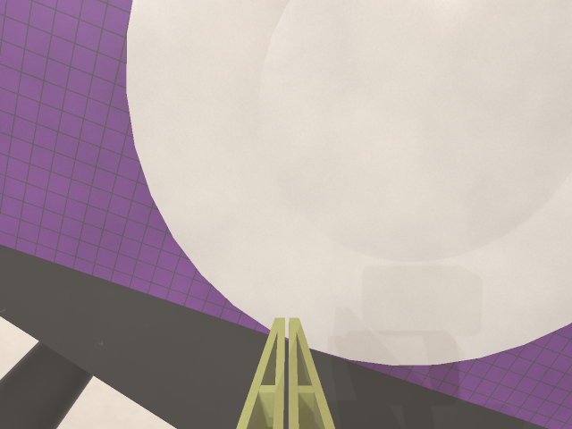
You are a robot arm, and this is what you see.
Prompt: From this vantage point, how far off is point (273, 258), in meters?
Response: 0.187

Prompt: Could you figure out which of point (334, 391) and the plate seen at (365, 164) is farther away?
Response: point (334, 391)

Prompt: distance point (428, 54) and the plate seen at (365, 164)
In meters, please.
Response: 0.053

